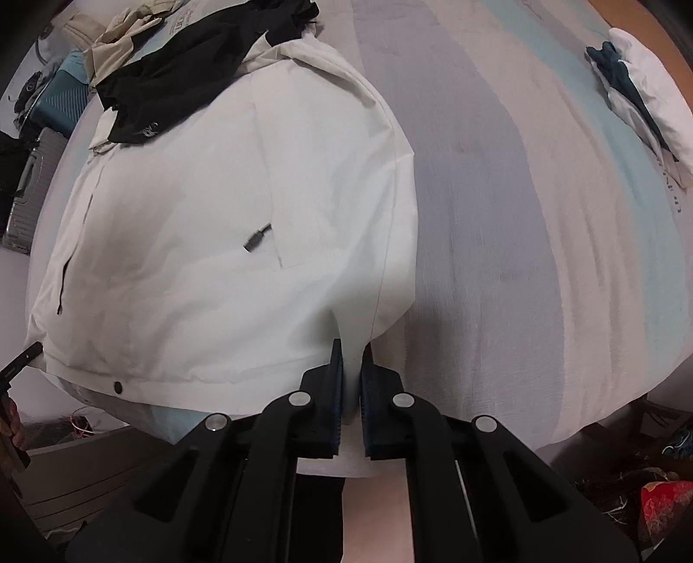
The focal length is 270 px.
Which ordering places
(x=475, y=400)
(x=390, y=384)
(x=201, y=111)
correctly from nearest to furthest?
(x=390, y=384) < (x=475, y=400) < (x=201, y=111)

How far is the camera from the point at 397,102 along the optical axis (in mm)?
232

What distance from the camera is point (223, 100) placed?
0.791ft

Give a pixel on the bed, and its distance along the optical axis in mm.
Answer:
(541, 216), 205 mm

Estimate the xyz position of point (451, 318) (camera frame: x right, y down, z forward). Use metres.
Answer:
(0.080, 0.030, 0.200)

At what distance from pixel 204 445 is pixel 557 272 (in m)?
0.278

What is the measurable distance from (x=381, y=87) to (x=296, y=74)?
9.8 centimetres

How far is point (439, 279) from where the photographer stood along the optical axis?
203mm

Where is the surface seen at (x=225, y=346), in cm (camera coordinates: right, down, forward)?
(-9.4, 5.0, 18.3)

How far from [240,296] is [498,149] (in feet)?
0.919

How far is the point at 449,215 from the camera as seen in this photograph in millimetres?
208

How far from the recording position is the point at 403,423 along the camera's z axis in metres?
0.073

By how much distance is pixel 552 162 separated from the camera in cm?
21.1

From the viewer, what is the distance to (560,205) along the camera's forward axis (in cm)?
20.3

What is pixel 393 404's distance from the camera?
7.8cm

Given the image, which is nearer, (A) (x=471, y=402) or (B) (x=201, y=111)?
(A) (x=471, y=402)

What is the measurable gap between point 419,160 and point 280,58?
0.232m

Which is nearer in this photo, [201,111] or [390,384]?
[390,384]
